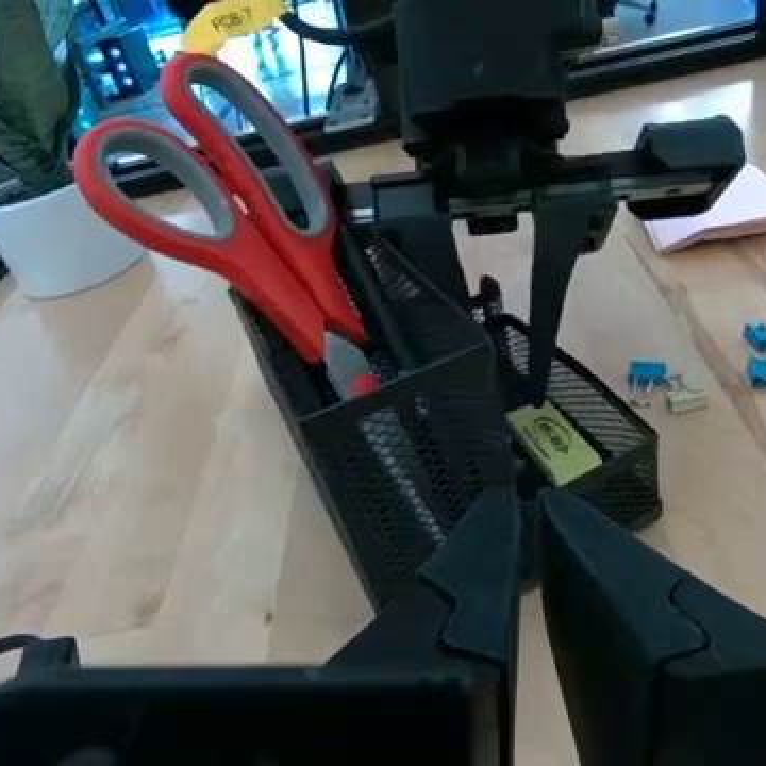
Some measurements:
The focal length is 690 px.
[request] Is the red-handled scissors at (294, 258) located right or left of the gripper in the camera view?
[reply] left
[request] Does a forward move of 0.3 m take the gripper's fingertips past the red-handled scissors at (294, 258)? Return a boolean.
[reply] True
